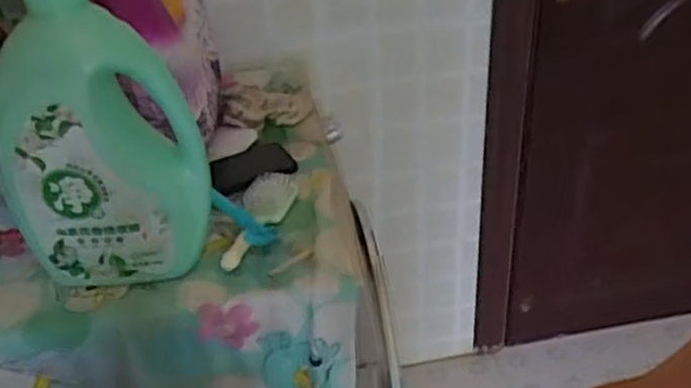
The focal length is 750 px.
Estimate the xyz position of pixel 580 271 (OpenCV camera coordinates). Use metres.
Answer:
(0.549, 0.182, 1.786)

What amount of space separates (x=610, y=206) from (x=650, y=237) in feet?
0.501

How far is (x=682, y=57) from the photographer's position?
58.63 inches

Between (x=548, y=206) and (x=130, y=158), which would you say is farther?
(x=548, y=206)

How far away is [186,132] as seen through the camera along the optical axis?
2.826 feet

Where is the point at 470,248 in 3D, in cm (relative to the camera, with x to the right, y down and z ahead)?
(28.0, 12.4, 170.3)

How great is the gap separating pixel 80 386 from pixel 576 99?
3.399 ft

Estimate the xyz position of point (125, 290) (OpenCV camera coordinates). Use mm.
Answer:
(-258, 113, 871)

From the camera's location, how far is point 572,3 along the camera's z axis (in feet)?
4.179

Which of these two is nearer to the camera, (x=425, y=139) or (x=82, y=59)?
(x=82, y=59)

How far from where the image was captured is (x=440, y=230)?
1667 mm

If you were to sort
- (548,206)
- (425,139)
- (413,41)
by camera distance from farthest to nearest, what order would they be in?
(548,206), (425,139), (413,41)

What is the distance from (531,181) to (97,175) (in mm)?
1030

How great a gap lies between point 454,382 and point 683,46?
2.990ft

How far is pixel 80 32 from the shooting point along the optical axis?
2.469 ft

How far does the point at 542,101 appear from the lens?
144.1cm

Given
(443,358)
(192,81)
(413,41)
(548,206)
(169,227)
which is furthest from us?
(443,358)

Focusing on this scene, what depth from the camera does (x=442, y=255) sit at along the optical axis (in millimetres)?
1697

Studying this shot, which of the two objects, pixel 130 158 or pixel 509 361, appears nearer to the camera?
pixel 130 158

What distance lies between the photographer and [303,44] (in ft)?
4.336

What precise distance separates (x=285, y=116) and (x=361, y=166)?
0.357 meters

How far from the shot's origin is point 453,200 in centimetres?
162.6

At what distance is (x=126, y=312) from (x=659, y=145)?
1208mm
